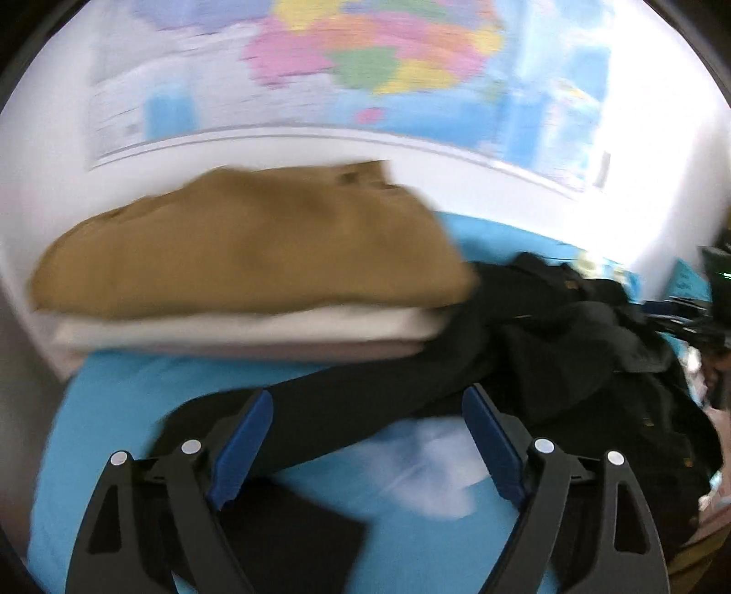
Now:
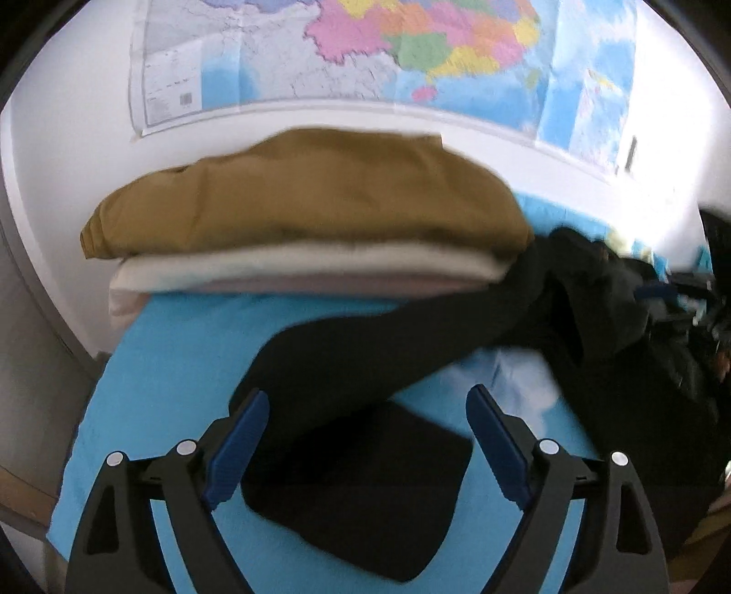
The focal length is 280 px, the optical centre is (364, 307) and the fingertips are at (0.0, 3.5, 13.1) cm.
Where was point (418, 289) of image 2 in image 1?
[336, 355]
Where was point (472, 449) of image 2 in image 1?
[369, 536]
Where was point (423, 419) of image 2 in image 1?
[316, 505]
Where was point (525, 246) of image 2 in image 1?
[463, 298]
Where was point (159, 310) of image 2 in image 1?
[96, 368]
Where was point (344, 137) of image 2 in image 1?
[263, 184]
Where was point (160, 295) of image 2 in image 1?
[95, 352]
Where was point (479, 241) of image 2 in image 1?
[404, 300]
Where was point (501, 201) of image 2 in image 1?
[431, 251]
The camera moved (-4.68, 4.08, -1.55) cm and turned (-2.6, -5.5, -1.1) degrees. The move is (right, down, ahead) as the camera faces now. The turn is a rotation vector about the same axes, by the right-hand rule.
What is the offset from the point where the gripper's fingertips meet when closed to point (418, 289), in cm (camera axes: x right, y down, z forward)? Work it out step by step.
Match in image 1: (336, 355)
Lens distortion: small
With the camera's turn undone = (336, 355) rotated by (2.6, 5.5, 1.1) degrees = (362, 342)
Disparity in x = 362 - 418 = -56 px
Pixels from centre = 362 - 364 = -2 px
Depth = (focal length * move right - pixels from centre * move ahead) / disparity = (280 * (-4.68) - (-2) * (-1.55)) / (-56) = (-1310.4 - 3.1) / (-56) = -1313.5 / (-56) = 23.5 cm
Right of the camera = (x - centre x) * depth / focal length = (418 - 364) * 23.5 / 280 = 4.5 cm
Down from the camera = (y - centre y) * depth / focal length = (289 - 307) * 23.5 / 280 = -1.5 cm
From the fingertips = (right, down, depth) - fingertips = (4.5, -1.5, 23.5) - (0.0, 3.5, 13.1) = (4.5, -5.0, 10.4) cm
Would closing now pinch that exact spot? no
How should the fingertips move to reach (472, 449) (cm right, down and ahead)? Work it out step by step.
Match in image 1: (369, 536)
Lens distortion: too large to triangulate
Depth by eye: about 14.5 cm
Right of the camera: about 6.5 cm
Down from the camera: about 8.6 cm
From the fingertips = (right, down, depth) - fingertips = (6.5, 8.6, 14.5) - (0.0, 3.5, 13.1) = (6.5, 5.1, 1.4) cm
Would closing now pinch that exact spot? no
